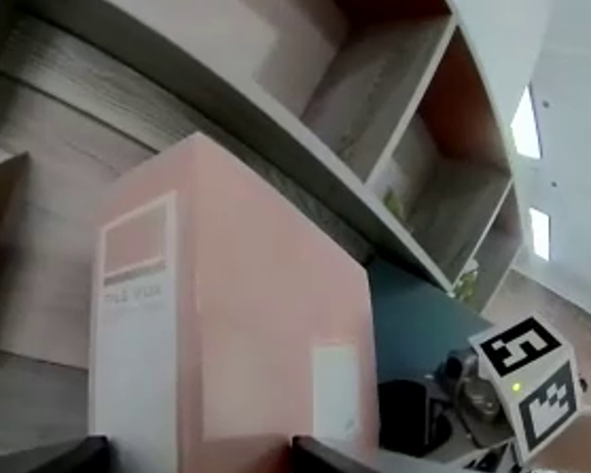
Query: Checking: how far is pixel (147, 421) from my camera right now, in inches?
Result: Estimated at 2.6 inches.
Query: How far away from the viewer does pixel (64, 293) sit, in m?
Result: That's 0.273 metres.
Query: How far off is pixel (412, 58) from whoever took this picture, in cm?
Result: Around 31.0 centimetres.
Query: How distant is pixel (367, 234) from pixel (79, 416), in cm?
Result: I get 43.0 centimetres.
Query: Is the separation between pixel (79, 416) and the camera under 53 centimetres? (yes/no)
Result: yes
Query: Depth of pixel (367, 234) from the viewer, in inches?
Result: 18.2 inches, roughly.
